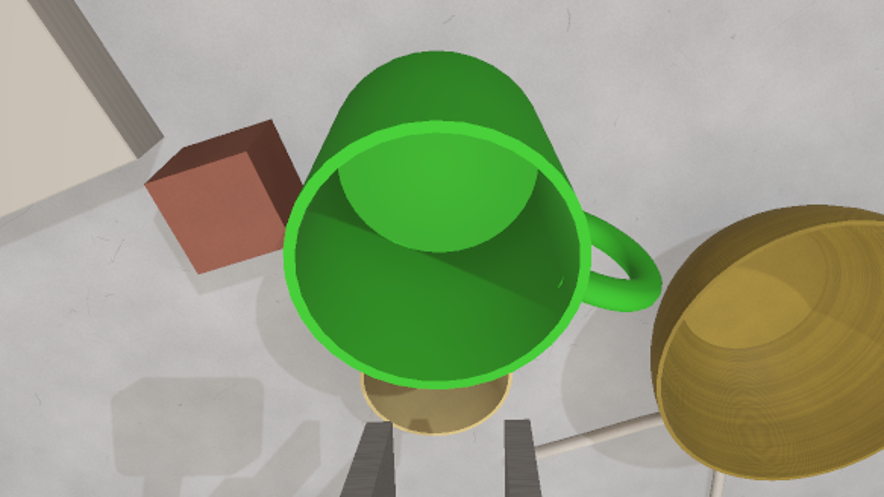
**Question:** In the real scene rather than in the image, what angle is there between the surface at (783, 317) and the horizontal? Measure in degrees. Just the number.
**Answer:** 0

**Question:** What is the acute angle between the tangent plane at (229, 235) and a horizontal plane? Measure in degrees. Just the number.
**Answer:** 0

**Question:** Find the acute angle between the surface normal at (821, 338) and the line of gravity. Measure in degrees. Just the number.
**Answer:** 52

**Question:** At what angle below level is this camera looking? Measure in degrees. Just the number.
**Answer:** 62

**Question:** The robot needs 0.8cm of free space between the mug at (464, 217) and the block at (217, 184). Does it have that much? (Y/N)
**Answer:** Y

